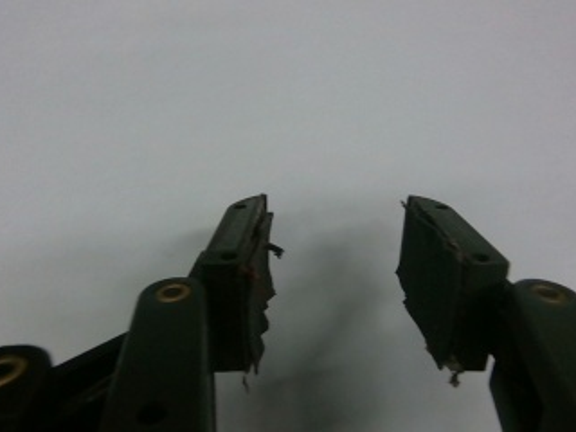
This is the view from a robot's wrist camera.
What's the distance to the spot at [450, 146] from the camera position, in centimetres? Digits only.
17.6
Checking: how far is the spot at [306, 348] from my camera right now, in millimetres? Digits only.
134
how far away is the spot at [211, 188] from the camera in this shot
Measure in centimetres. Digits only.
16.2
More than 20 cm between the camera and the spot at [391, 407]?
no
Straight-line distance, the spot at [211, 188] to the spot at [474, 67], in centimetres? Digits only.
15.0
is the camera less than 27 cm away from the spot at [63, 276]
yes
